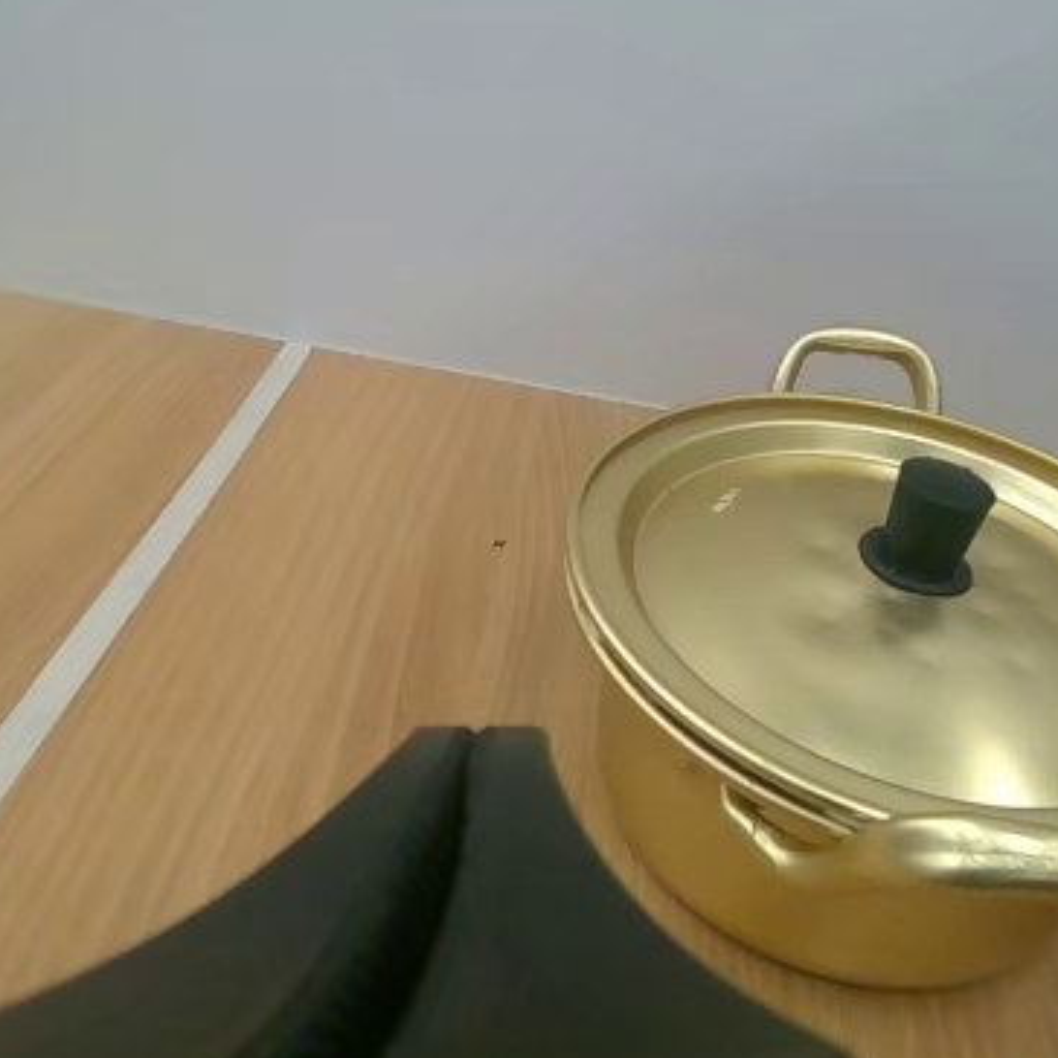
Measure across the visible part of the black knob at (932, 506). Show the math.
True span ≈ 3.1 cm
Opposite edges: (908, 588), (945, 462)
Span in pixels = √((945 - 908)² + (588 - 462)²) = 131 px
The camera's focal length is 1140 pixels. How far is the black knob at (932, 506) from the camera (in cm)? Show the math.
Distance from the camera = focal length · true span / span in pixels = 1140 · 3.1 / 131 = 27.0 cm
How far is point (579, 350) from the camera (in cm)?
47.6
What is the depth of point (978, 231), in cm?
42.8
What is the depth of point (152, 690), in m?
0.302
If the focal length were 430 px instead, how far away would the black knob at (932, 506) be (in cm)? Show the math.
Distance from the camera = focal length · true span / span in pixels = 430 · 3.1 / 131 = 10.2 cm
